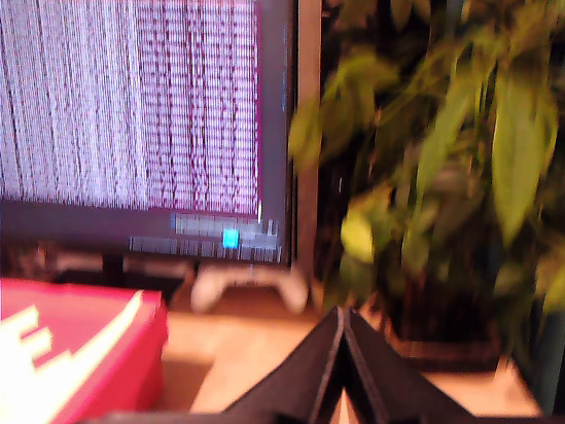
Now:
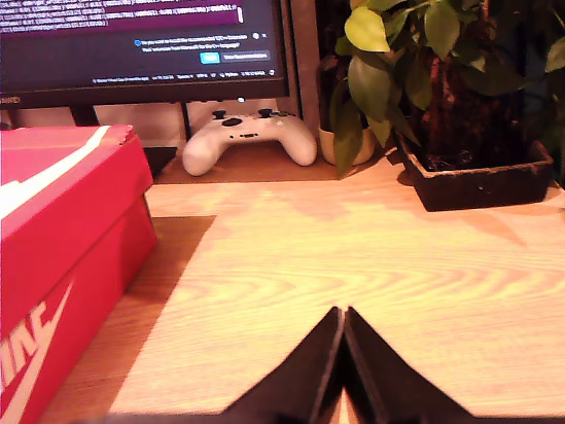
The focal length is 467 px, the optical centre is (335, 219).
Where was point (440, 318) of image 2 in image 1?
out of view
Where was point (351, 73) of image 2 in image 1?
[342, 265]
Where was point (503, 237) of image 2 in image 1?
hidden
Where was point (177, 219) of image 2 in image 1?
[180, 362]
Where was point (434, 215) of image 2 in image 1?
hidden
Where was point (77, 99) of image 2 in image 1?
[113, 254]
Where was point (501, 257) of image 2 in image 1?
out of view
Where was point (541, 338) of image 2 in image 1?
out of view
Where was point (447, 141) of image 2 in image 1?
[417, 313]
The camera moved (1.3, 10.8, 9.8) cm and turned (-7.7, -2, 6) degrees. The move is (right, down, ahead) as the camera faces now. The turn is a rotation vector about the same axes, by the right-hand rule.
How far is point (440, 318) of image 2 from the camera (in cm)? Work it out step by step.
In image 1: out of view, so can't triangulate
Depth by eye ≈ 32.6 cm
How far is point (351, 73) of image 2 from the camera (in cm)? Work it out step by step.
In image 1: (342, 265)
Lens distortion: small
With the camera's turn undone = (342, 265) rotated by (7.7, 2, -6) degrees = (360, 200)
Parallax in y = 200 - 73 = 127 px
Pixels from centre = 200 - 219 = -19 px
Depth = (focal length * move down - pixels from centre * move ahead) / parallax = (467 * 10.8 - (-19) * 9.8) / 127 = (5043.6 - (-186.2)) / 127 = 5229.8 / 127 = 41.2 cm
